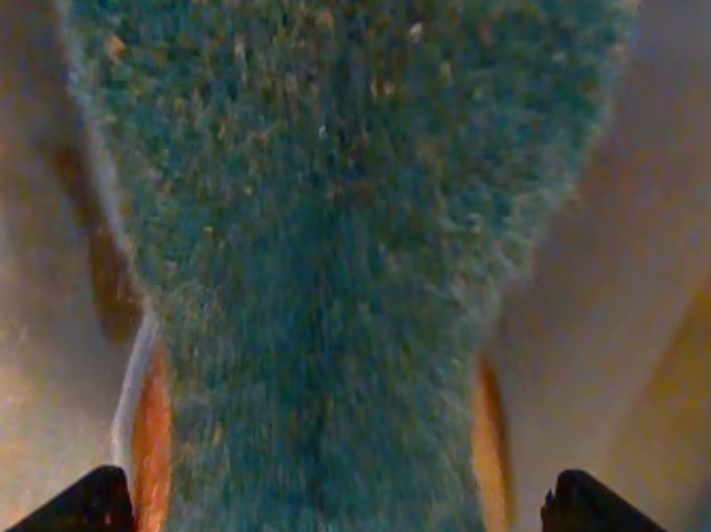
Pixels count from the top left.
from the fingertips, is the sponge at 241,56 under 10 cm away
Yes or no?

yes

